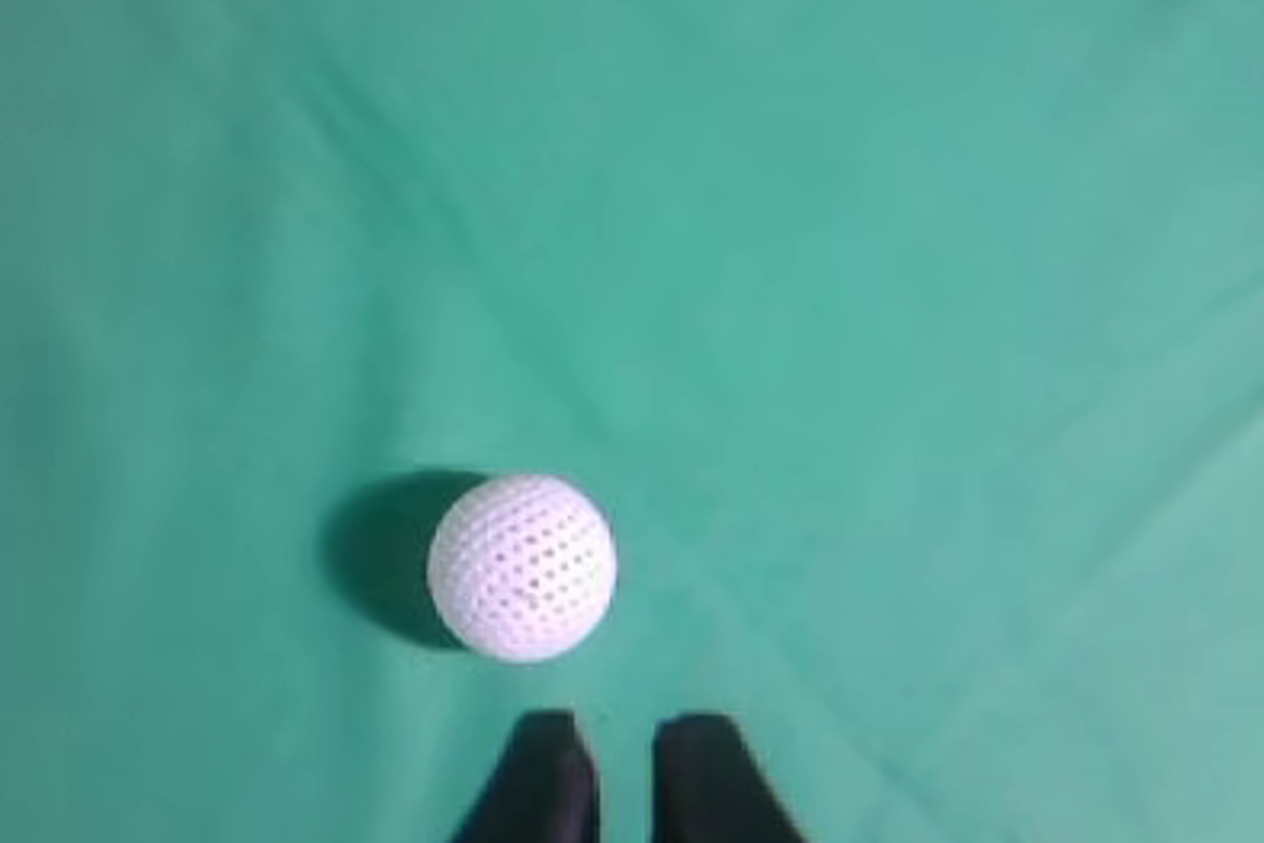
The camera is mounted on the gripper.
More than 80 mm wide: is that true of the ball @ column 524, row 562? True or false? Answer: false
Checking: how far is the ball @ column 524, row 562 from my camera right now? (Unit: millimeters) Answer: 341 mm
